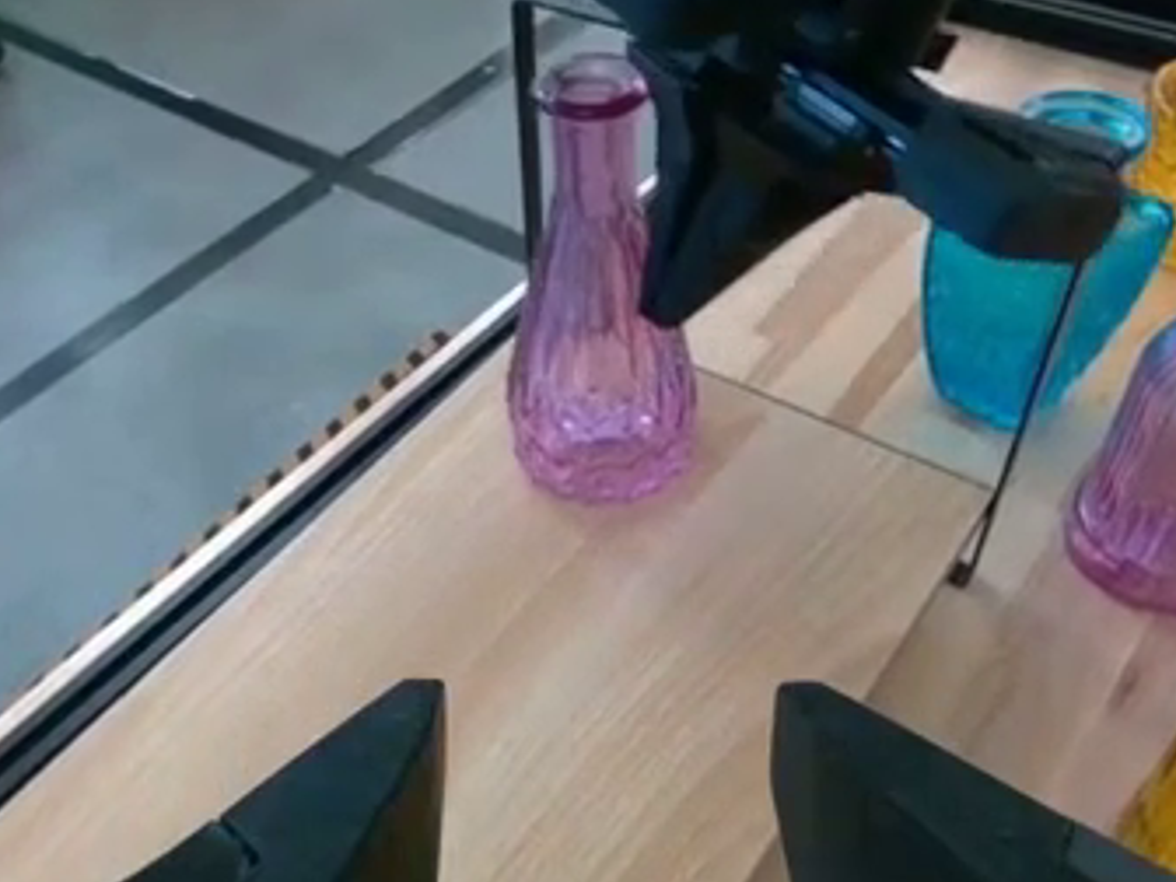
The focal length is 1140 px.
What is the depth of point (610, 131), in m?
0.343
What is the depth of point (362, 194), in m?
2.174
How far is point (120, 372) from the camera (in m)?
1.875
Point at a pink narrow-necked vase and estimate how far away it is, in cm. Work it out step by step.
Location: (596, 313)
Endpoints: (602, 54), (602, 502)
Size in pixels = 502 - 54 = 448 px
True size ≈ 15.0 cm
Depth = focal length * true size / size in pixels = 1140 * 15.0 / 448 = 38.2 cm
